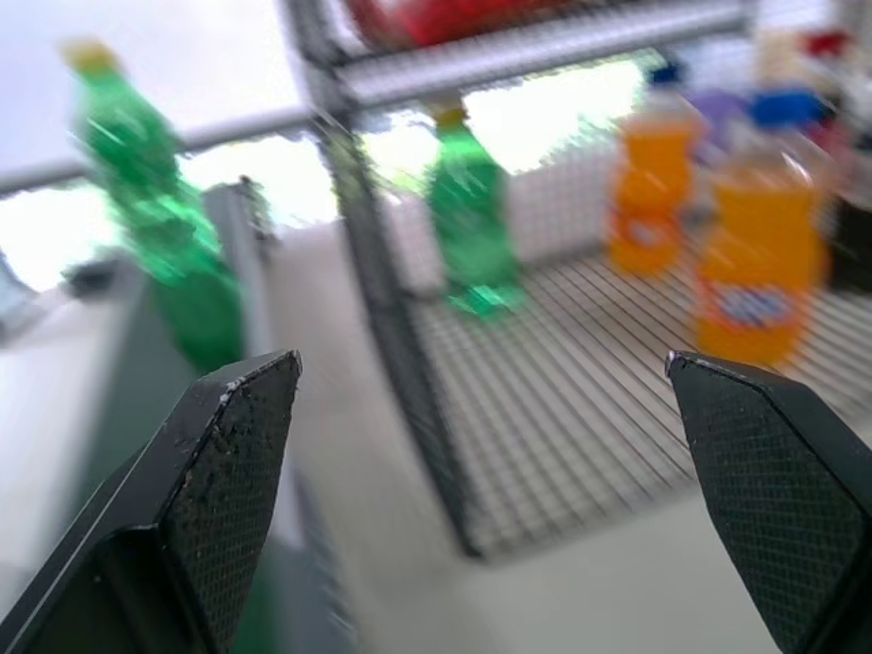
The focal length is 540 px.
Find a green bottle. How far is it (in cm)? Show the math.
Location: (126, 136)
Endpoints: (118, 220), (189, 186)
Size in pixels = √((189 − 118)² + (220 − 186)²) = 79 px
Physical size ≈ 4.6 cm
Distance from the camera = focal length × physical size / size in pixels = 540 × 4.6 / 79 = 31.4 cm
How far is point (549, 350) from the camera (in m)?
0.386
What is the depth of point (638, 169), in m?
0.391
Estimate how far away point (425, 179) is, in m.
0.387
